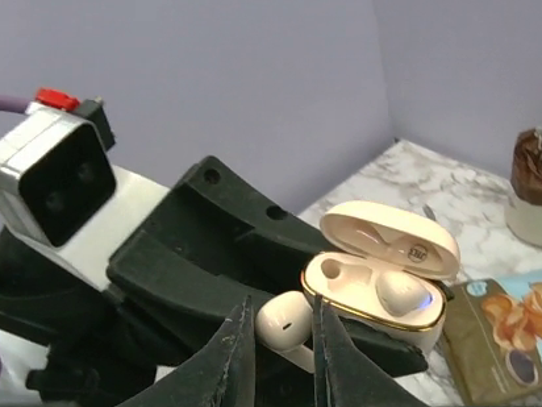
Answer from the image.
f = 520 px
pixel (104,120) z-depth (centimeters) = 23.5
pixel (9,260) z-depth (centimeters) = 26.1
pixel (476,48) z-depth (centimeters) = 77.0
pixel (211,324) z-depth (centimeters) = 19.6
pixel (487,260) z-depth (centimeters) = 73.4
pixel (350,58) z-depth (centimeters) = 91.7
